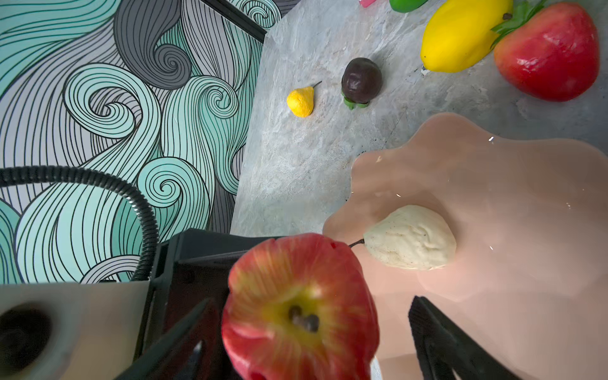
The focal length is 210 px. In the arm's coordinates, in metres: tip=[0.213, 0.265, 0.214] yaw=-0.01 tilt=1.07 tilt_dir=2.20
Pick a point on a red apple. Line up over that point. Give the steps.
Red apple: pixel (300, 330)
Where the gripper would land: (310, 309)
Error right in the picture ≈ 0.014 m (measured parallel to the ground, though from here the point appears left of the landing spot)
Error up in the picture ≈ -0.002 m
Picture right, in the arm's axes = (cos(yaw), sin(yaw)) = (cos(-0.01), sin(-0.01)) = (1.000, -0.010)
Picture up, in the arm's axes = (-sin(yaw), cos(yaw)) = (0.010, 1.000)
Move = error right × picture right + error up × picture up = 0.014 × (1.000, -0.010) + (-0.002) × (0.010, 1.000) = (0.014, -0.002) m
New position = tip + move = (0.213, 0.265) + (0.014, -0.002) = (0.227, 0.263) m
Distance to move = √(0.014² + (-0.002)²) = 0.014 m
Lined up to begin with (within 0.02 m)? 0.014 < 0.02, so yes
